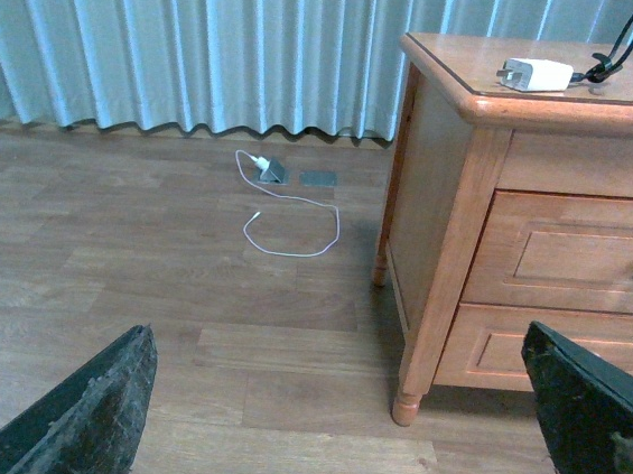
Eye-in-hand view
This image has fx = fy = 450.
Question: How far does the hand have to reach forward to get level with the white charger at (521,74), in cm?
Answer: ~34.5 cm

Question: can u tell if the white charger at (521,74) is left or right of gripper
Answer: right

